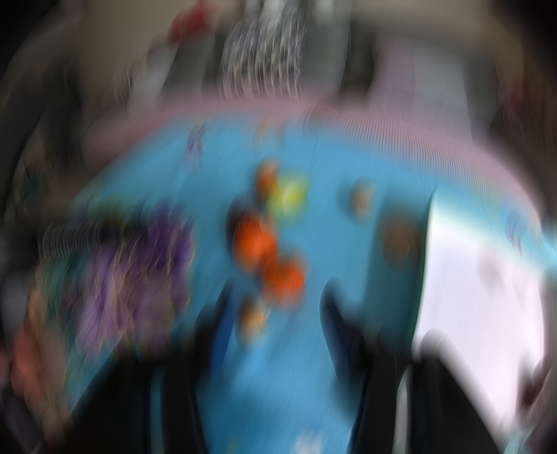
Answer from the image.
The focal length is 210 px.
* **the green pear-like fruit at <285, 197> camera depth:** 21.0 centimetres
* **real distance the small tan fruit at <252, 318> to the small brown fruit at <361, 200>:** 15.9 centimetres
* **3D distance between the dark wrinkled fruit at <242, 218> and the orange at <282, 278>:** 7.0 centimetres
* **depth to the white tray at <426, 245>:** 14.7 centimetres
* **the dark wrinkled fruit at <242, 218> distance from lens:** 19.0 centimetres
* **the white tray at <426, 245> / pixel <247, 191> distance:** 20.4 centimetres
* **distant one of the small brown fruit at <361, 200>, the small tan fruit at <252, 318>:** The small brown fruit
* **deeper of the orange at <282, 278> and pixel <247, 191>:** Pixel <247, 191>
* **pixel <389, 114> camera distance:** 43.5 centimetres
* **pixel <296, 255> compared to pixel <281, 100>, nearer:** Pixel <296, 255>
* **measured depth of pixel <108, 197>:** 26.8 centimetres
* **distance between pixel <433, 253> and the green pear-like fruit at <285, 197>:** 16.3 centimetres
